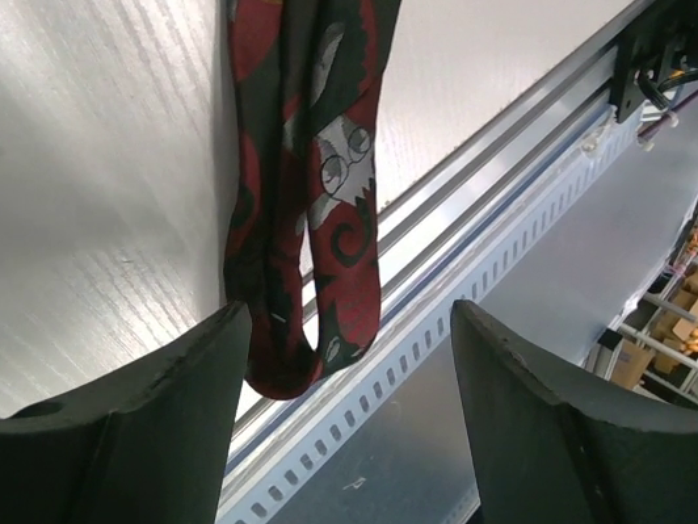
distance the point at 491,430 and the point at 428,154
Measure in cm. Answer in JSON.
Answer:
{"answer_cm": 14.8}
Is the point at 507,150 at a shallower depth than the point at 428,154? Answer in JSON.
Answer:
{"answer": false}
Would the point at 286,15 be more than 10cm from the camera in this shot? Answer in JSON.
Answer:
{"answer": true}
